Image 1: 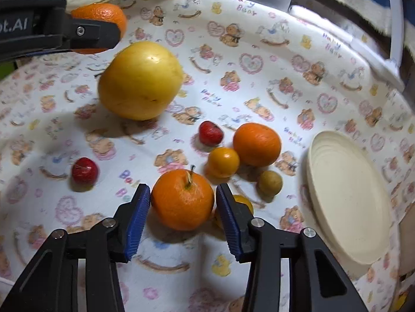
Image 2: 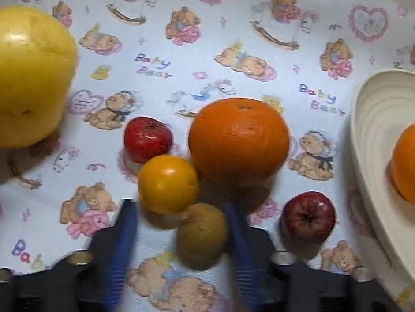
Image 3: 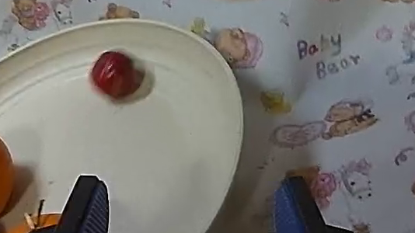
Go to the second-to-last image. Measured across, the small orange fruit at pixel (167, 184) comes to 1.1 inches.
